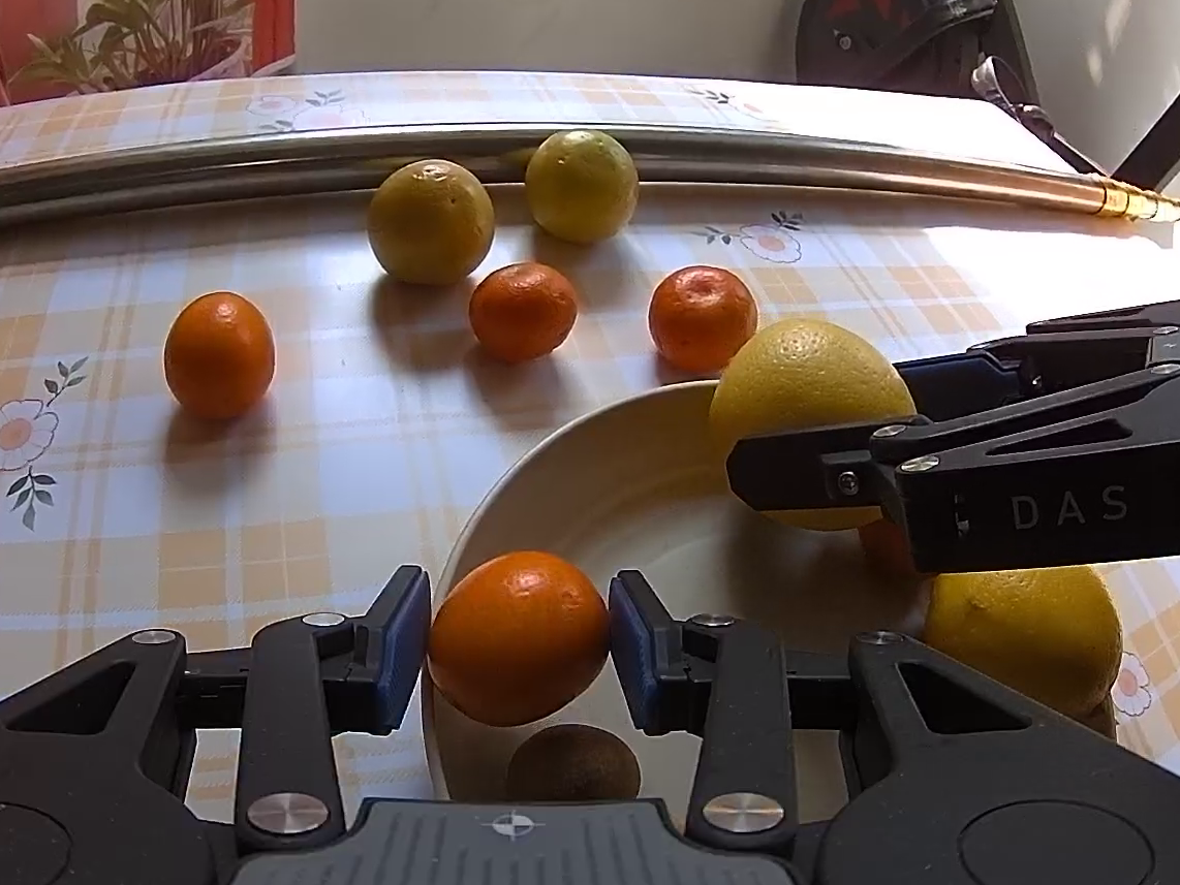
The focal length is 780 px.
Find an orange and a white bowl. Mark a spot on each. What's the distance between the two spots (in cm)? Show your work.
Orange: at (520, 635), depth ~ 13.0 cm
White bowl: at (530, 491), depth ~ 19.8 cm
Gap across the image ~ 1.8 cm
Depth gap = 19.8 - 13.0 = 6.8 cm
Straight-line distance = sqrt(gap across the image**2 + depth gap**2) = sqrt(1.8**2 + 6.8**2) = 7.0 cm
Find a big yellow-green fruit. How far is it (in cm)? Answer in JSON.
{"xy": [432, 222], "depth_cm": 26.0}
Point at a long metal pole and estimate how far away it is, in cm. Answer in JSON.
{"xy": [117, 191], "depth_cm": 28.7}
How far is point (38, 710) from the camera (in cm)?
7.2
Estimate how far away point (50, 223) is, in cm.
28.6
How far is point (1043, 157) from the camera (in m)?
0.511
